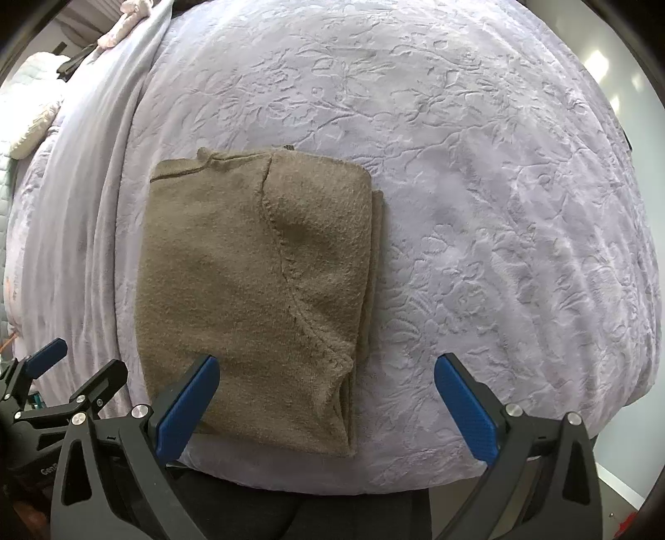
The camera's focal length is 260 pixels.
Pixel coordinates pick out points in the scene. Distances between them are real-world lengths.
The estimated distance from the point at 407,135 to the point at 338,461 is 31.6 cm.
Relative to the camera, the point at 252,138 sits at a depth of 22.9 cm.
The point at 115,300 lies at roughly 24.9 cm from the camera.
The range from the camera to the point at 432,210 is 20.1 cm.
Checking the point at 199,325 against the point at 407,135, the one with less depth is the point at 199,325.
